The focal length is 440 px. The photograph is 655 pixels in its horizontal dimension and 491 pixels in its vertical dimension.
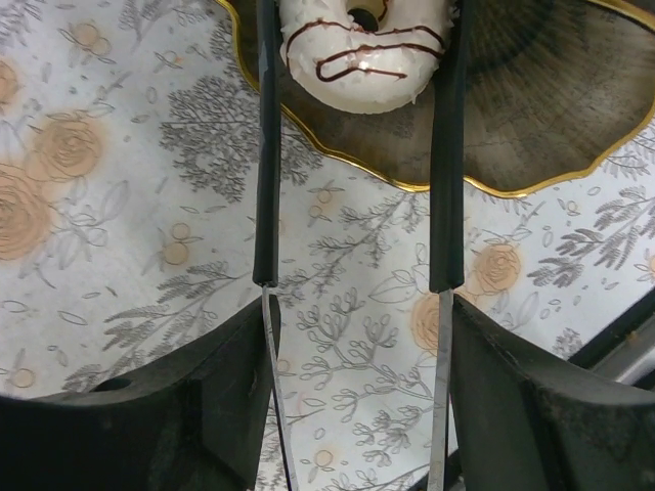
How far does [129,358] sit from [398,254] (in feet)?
0.463

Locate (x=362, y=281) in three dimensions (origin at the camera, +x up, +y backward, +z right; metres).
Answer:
(-0.019, -0.228, 0.019)

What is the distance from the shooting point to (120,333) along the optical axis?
21.7 cm

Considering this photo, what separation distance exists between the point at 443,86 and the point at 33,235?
192mm

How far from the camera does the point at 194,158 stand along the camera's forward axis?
0.217 metres

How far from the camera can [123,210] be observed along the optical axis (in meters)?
0.215

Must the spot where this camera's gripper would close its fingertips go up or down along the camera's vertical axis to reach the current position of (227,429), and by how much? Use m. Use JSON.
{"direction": "down", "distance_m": 0.018}

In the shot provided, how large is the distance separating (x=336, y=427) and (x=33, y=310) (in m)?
0.155

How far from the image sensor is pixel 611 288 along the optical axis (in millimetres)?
243

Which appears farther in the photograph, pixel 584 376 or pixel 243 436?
pixel 243 436

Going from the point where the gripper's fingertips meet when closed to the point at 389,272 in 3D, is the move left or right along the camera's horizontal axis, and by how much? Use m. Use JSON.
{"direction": "right", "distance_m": 0.021}

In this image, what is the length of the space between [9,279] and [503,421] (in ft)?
0.724

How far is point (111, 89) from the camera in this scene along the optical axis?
212 millimetres

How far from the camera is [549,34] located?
0.223 meters

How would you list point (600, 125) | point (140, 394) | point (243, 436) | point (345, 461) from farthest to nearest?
point (345, 461), point (600, 125), point (243, 436), point (140, 394)

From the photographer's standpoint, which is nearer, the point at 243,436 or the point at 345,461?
the point at 243,436

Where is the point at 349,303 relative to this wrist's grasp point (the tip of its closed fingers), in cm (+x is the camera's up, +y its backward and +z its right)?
(-1.0, -7.9, 0.0)

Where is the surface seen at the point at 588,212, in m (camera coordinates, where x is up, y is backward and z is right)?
(0.019, -0.240, 0.149)

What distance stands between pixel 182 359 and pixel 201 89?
16.0 cm

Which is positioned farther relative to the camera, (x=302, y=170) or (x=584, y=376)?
(x=302, y=170)

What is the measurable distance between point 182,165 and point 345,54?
12.2cm

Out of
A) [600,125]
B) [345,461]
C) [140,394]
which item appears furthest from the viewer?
[345,461]

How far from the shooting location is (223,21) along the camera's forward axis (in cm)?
21.5

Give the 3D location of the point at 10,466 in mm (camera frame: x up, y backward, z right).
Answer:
(-21, -43, -29)

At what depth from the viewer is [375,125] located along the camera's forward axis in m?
0.209

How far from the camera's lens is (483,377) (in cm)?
9.3

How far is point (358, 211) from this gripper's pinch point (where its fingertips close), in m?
0.086
